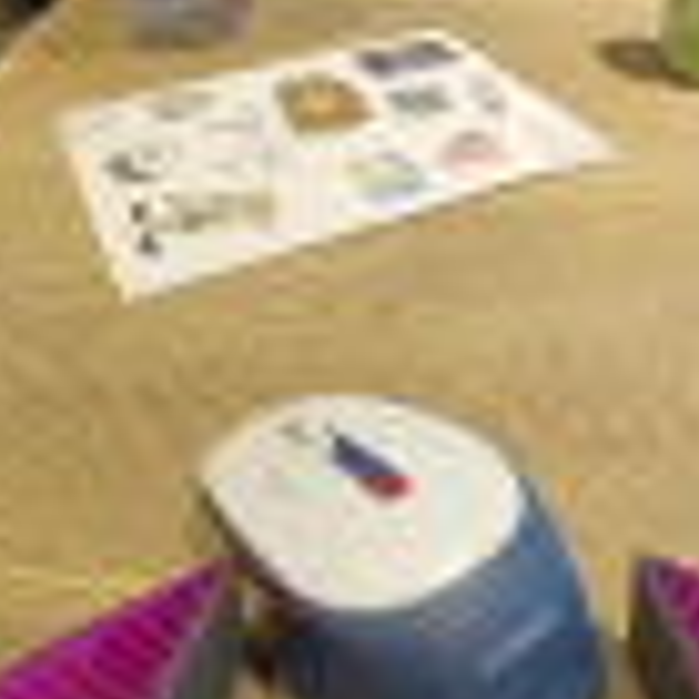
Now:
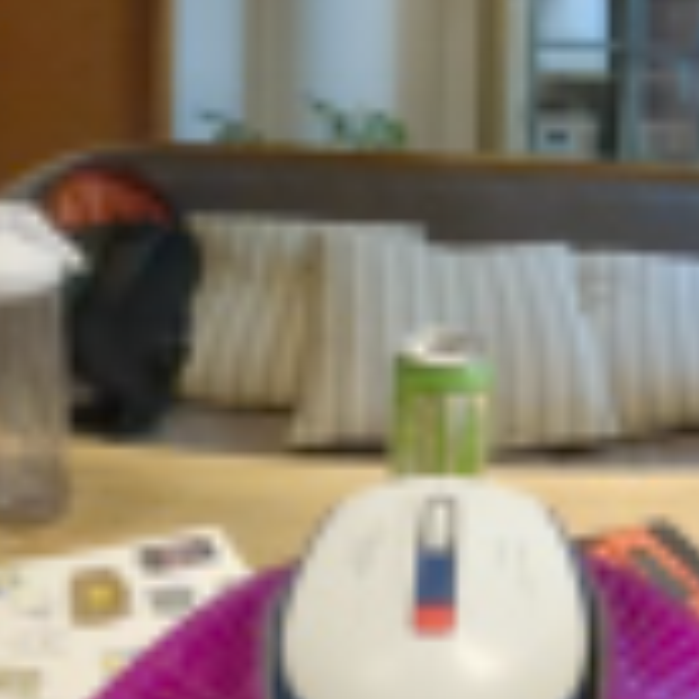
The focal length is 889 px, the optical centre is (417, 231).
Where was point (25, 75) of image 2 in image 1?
out of view
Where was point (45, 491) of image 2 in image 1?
[220, 0]
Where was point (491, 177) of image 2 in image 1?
out of view
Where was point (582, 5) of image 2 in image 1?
out of view
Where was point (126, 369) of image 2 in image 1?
out of view
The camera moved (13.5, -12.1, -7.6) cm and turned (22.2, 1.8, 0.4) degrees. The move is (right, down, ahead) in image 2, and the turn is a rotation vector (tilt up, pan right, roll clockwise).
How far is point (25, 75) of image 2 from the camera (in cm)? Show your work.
Match in image 1: out of view, so can't triangulate
Depth by eye ≈ 298.9 cm
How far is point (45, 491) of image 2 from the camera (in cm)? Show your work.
Match in image 1: (220, 0)
Lens distortion: too large to triangulate
Depth by eye ≈ 55.7 cm
